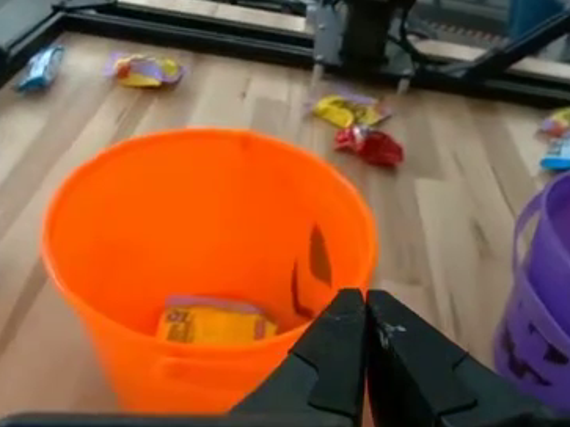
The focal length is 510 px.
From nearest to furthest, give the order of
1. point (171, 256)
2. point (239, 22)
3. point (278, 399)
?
1. point (278, 399)
2. point (171, 256)
3. point (239, 22)

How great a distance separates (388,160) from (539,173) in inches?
6.70

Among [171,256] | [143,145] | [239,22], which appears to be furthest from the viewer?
[239,22]

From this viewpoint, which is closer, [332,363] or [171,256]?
[332,363]

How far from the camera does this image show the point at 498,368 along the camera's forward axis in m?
0.319

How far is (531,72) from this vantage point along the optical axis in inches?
26.66

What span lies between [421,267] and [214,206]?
0.176m

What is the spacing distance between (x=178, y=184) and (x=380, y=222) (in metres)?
0.196

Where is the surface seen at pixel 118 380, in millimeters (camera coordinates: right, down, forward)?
(-73, 73, 226)

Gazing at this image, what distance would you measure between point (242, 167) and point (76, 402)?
0.156 metres

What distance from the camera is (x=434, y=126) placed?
1.861 feet

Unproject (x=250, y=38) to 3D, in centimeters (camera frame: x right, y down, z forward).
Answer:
(-4.2, -22.1, 65.2)

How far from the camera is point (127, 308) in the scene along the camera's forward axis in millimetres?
305

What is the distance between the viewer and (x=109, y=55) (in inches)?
23.49

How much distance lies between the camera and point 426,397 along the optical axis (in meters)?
0.062

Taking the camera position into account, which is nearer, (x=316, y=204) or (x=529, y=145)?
(x=316, y=204)

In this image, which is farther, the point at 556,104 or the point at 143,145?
the point at 556,104

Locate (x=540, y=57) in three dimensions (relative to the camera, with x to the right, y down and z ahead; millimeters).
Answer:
(391, -239, 754)

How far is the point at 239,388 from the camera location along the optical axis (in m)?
0.192

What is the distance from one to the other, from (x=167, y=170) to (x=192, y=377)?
136 millimetres

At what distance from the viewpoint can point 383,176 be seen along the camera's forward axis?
47.7 cm

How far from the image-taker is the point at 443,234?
423 millimetres

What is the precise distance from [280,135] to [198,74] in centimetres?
14.7
